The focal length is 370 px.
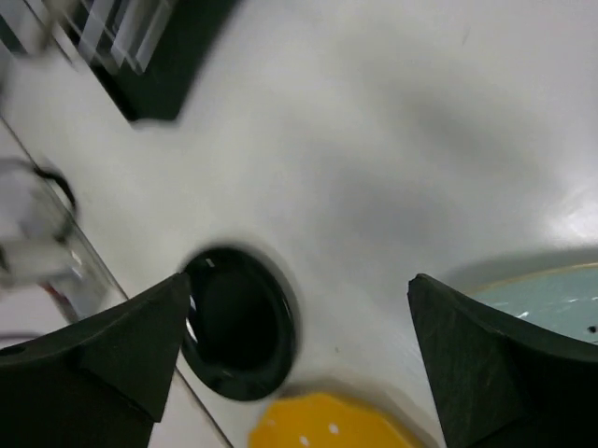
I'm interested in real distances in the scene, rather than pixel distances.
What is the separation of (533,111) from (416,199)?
0.287 feet

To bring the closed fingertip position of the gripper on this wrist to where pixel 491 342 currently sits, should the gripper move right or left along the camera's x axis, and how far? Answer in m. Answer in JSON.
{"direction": "right", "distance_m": 0.046}

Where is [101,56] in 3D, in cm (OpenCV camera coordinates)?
(-16.3, -13.7, 28.9)

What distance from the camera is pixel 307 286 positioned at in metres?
0.31

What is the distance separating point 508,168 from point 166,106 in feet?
0.95

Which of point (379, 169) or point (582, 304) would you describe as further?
point (379, 169)

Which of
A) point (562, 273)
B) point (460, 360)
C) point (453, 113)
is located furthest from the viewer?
point (453, 113)

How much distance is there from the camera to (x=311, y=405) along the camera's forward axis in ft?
0.99

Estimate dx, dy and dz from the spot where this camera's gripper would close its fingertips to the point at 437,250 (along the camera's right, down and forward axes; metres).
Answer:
(0.095, -0.006, 0.108)

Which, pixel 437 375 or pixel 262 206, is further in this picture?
pixel 262 206

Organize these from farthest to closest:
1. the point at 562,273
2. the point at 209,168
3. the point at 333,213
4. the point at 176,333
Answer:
the point at 209,168 → the point at 333,213 → the point at 562,273 → the point at 176,333

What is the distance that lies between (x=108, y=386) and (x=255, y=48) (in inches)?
11.69

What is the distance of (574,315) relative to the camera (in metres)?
0.22

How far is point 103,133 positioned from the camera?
0.43 meters

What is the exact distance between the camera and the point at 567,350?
0.07 metres

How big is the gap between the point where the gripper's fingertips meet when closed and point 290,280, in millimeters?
174

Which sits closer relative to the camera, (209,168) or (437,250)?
(437,250)

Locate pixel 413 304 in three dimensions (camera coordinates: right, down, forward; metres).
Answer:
(0.042, 0.030, 0.144)

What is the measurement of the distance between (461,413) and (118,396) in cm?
9.1

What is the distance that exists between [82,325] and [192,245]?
0.29 m

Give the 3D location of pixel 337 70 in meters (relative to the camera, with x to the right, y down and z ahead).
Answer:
(0.024, -0.120, 0.279)

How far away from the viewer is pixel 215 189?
352 mm

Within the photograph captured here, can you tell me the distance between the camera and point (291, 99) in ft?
0.99

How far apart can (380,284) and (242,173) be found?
15.7cm

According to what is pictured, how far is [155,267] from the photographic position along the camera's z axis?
1.341 ft

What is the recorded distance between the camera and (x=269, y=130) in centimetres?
31.5

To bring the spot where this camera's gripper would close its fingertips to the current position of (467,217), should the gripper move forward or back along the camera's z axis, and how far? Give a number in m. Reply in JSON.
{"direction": "forward", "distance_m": 0.096}
